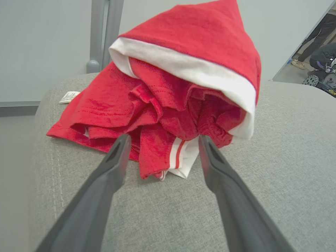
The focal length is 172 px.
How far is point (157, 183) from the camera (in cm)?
17.1
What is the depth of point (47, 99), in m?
0.265
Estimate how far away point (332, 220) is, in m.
0.194
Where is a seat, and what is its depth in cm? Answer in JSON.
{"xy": [302, 157], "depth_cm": 26.2}
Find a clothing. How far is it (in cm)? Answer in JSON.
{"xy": [179, 105], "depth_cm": 14.1}
